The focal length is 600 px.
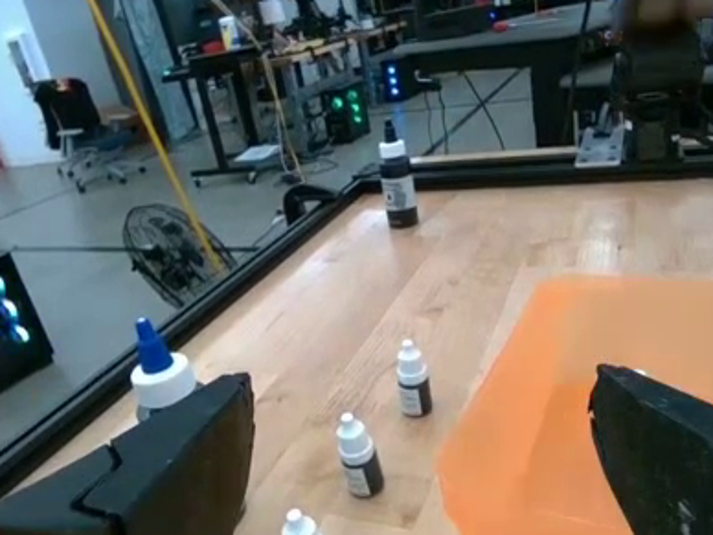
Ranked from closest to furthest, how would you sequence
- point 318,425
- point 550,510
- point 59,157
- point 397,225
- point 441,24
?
point 550,510 < point 318,425 < point 397,225 < point 441,24 < point 59,157

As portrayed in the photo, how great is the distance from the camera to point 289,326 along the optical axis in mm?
504

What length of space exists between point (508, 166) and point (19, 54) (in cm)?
570.9

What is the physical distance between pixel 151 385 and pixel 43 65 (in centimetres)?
595.1

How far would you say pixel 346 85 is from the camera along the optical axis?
4.770 m

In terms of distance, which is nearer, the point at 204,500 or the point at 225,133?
the point at 204,500

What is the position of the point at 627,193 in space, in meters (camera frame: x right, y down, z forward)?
(0.293, -0.079, 0.641)

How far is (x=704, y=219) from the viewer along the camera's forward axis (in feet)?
1.793

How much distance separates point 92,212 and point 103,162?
1.292 m

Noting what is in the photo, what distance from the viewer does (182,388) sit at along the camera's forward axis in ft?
0.919

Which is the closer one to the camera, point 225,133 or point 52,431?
point 52,431

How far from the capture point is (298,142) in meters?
4.865

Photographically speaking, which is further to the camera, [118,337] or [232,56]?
[232,56]

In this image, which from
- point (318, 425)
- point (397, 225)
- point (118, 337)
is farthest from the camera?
point (118, 337)

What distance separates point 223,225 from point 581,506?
3.483 metres

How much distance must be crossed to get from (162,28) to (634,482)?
476.6 centimetres

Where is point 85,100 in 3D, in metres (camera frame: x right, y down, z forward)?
(-2.452, -1.510, 5.413)

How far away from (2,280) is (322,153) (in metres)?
2.950

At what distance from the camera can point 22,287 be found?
2.350 m

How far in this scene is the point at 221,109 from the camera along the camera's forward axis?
16.735 feet

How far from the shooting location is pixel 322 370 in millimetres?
430

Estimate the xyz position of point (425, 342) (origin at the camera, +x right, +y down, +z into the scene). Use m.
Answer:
(0.051, 0.056, 0.440)

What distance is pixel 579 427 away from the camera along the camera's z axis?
32.7 centimetres
